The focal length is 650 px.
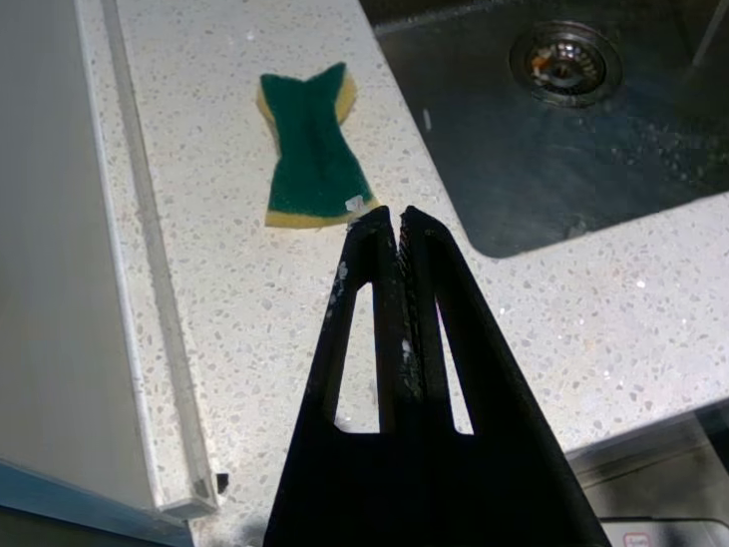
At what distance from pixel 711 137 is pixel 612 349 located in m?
0.423

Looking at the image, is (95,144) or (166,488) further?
(95,144)

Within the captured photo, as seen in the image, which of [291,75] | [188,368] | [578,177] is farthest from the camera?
[578,177]

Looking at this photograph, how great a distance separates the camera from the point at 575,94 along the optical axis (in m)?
0.658

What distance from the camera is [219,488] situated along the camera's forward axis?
29.6 centimetres

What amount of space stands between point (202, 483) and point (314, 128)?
197mm

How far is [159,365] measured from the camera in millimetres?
282

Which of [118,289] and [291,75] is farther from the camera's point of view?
[291,75]

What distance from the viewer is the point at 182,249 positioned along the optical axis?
356mm

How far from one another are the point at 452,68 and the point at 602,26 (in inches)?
6.96

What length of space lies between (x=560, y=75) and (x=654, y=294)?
15.74 inches

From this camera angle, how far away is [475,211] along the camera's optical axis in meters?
0.590

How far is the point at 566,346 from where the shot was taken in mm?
320

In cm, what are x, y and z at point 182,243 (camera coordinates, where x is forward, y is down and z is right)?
(35.7, -1.7, -10.2)

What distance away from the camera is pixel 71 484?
17.9 centimetres

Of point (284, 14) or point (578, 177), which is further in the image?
point (578, 177)

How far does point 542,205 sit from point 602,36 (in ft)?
0.753

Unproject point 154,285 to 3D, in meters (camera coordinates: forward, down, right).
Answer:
(0.306, 0.006, -0.101)

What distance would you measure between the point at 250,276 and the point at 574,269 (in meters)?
0.172

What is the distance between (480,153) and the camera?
0.620m

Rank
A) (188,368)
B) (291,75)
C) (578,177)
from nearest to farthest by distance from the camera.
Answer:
(188,368) → (291,75) → (578,177)

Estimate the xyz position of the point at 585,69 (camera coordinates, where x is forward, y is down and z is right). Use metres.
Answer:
(0.672, -0.211, 0.228)

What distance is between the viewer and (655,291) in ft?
1.097
